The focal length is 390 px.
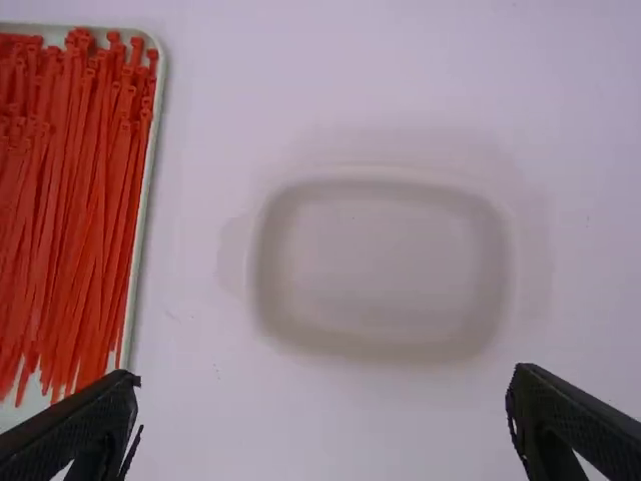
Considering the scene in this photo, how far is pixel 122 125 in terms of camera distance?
0.337m

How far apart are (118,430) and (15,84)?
403mm

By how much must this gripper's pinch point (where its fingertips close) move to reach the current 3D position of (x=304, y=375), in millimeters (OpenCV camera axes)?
(-15, 72, 227)

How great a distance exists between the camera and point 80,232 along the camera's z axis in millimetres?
342

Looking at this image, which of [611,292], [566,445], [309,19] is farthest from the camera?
[309,19]

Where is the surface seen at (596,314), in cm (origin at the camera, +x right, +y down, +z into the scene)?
(21.3, 5.3, 30.1)

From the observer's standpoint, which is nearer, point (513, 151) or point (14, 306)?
point (513, 151)

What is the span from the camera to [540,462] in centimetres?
8.3

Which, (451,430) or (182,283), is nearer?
(451,430)

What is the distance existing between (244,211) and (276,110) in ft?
0.299

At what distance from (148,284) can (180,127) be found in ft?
0.459

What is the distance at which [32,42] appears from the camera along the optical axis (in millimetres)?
356

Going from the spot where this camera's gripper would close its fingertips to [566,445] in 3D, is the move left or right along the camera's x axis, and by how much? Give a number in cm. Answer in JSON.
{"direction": "right", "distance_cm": 4.7}

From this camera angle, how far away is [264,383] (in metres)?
0.325

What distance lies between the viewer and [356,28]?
0.334 m

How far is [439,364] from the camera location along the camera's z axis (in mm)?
310

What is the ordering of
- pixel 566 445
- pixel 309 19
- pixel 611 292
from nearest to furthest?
pixel 566 445 < pixel 611 292 < pixel 309 19

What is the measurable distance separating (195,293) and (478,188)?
9.49 inches

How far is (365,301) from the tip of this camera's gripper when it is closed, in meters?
0.227

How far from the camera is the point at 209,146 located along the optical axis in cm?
34.1

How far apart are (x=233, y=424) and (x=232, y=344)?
0.067 meters

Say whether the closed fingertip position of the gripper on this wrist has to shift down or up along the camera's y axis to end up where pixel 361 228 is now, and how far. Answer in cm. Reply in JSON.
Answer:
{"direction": "up", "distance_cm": 4.8}

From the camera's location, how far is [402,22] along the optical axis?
33.0 cm

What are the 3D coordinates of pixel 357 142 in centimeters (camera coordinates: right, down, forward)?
(2.9, -8.6, 32.9)

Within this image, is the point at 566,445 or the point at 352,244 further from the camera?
the point at 352,244

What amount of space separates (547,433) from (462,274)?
0.238m

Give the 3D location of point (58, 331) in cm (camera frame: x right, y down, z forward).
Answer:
(-23.0, 7.5, 33.9)
